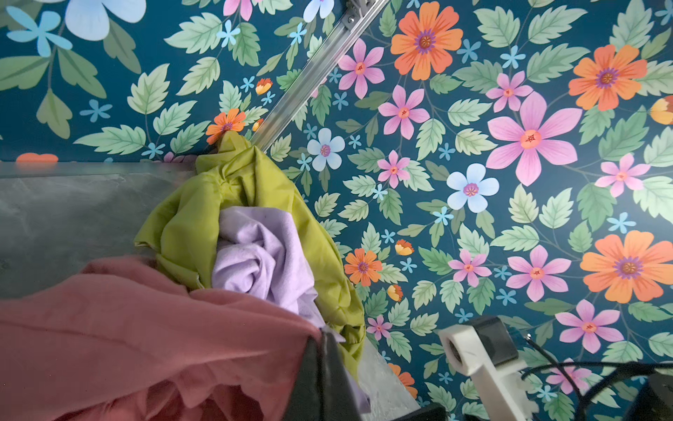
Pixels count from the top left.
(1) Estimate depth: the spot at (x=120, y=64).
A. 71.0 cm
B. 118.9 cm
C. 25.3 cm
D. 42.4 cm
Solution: C
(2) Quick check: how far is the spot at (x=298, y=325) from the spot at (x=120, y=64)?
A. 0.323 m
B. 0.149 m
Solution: A
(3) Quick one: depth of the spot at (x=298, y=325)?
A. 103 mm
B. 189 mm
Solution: A
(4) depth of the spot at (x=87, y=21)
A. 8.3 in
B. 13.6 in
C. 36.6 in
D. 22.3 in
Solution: A
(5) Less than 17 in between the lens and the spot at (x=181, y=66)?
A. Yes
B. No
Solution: A
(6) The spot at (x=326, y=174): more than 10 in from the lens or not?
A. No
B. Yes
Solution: B
